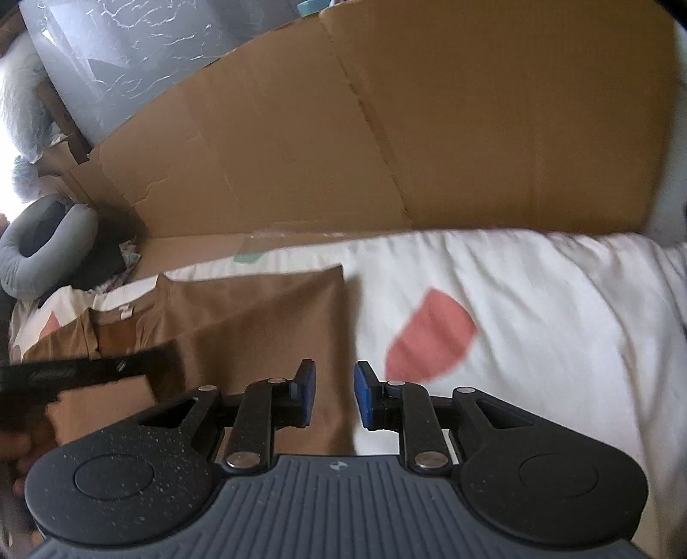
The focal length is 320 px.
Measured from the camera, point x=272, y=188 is 322 millimetres away.
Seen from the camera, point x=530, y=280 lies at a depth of 196 millimetres.
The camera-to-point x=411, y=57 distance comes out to 154 millimetres.
